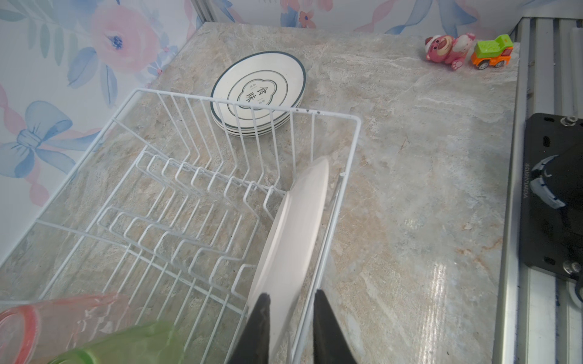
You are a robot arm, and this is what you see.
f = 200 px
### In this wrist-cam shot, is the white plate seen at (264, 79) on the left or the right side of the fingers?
Left, judging by the image.

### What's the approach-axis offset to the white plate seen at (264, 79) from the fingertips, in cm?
Close to 37.8 centimeters.

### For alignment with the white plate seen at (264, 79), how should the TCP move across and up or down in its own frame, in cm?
Move 3.8 centimeters to the left and 8.5 centimeters up.

